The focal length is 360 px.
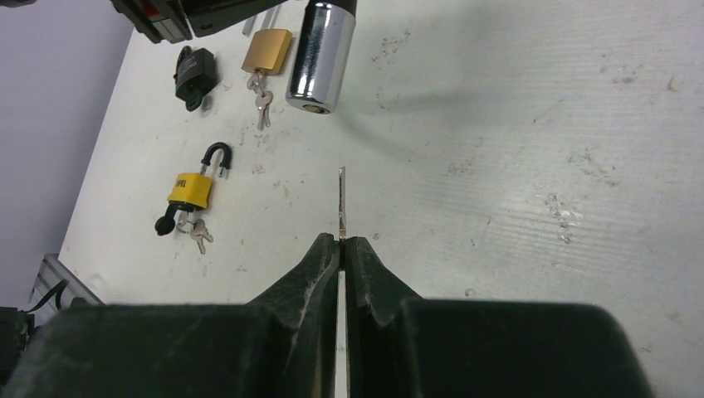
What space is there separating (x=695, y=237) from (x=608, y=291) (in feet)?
0.15

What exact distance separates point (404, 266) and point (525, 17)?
7.39 inches

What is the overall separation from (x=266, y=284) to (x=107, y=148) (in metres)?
0.47

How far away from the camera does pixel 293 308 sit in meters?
0.07

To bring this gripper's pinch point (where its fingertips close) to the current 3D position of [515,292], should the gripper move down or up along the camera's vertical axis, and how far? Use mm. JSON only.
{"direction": "down", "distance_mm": 36}

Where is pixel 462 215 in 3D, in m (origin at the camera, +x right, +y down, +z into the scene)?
(0.074, 0.011, 0.236)

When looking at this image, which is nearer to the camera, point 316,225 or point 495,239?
point 495,239

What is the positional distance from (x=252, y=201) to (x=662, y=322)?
1.037ft

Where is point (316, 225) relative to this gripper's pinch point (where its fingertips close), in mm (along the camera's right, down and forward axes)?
(-25, 4, 157)

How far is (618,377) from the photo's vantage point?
30 millimetres

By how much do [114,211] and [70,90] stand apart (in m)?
0.28

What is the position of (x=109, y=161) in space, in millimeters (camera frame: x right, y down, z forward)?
(-400, -62, 595)

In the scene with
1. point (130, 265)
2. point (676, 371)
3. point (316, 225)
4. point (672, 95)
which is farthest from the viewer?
point (130, 265)

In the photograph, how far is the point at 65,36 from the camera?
0.62 meters

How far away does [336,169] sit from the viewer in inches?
12.06

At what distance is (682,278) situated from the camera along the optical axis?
0.17m

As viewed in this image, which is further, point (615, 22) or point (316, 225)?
point (316, 225)

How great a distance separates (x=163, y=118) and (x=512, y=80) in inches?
18.47

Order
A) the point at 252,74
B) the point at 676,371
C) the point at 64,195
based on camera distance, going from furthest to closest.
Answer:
1. the point at 64,195
2. the point at 252,74
3. the point at 676,371

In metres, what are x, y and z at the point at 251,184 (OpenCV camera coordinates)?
(-0.100, -0.014, 0.368)

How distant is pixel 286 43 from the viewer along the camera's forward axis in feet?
1.22

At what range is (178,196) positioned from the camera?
38.8 centimetres

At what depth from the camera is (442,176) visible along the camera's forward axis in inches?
9.85

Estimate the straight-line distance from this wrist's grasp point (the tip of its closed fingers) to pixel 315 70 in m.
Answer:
0.07

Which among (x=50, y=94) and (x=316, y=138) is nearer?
(x=316, y=138)

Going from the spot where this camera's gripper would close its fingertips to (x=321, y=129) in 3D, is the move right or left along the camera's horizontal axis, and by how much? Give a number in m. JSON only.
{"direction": "left", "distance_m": 0.022}

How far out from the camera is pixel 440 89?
0.27 meters
